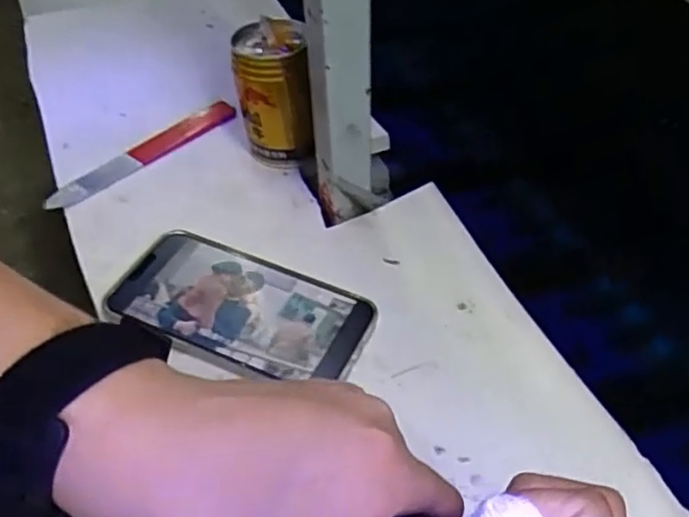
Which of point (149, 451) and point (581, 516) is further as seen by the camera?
point (149, 451)

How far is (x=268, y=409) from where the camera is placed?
0.221m

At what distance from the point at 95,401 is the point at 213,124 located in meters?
0.397

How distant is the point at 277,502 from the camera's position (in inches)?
7.90

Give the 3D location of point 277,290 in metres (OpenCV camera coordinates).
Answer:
(-0.042, 0.021, 0.442)

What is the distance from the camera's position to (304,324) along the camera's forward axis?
16.70 inches

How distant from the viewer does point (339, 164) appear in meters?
0.451

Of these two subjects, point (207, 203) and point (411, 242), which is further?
point (207, 203)

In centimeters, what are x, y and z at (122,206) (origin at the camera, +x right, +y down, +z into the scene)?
(-16.3, -3.8, 51.8)

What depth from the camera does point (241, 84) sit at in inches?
19.60

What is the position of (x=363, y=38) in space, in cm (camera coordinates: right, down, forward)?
(1.2, -12.8, 39.5)

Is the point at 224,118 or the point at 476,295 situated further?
the point at 224,118

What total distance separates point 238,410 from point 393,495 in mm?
58

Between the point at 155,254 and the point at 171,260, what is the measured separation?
0.042ft

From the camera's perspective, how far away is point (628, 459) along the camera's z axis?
354mm

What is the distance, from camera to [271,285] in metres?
0.445

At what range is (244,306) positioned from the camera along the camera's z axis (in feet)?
1.429

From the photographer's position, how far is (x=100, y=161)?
554 millimetres

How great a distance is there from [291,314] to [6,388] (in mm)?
228

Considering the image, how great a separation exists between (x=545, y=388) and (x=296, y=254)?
7.75 inches

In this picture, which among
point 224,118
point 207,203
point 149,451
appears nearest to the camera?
point 149,451

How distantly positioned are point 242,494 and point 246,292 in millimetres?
248

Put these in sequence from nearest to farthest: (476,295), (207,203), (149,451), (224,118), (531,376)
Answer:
(149,451) < (531,376) < (476,295) < (207,203) < (224,118)
